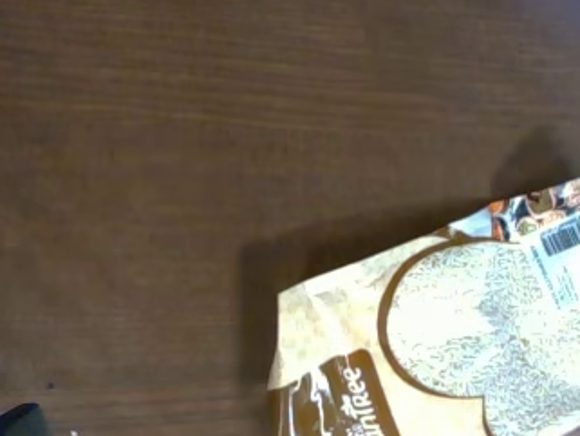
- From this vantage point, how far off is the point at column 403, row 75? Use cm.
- 32.6 cm, roughly.
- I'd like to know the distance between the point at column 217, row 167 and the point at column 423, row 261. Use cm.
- About 12.2 cm, straight-line.
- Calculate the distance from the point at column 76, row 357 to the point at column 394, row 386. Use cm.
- They're about 17.0 cm apart.
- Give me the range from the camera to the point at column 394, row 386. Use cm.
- The camera is 31.1 cm from the point at column 394, row 386.
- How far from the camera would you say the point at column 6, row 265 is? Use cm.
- The depth is 31.7 cm.
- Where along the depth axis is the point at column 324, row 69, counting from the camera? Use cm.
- It's 32.3 cm away.
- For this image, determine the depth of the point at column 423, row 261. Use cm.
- Around 31.5 cm.
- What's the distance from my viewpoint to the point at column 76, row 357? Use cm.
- Depth: 32.2 cm.
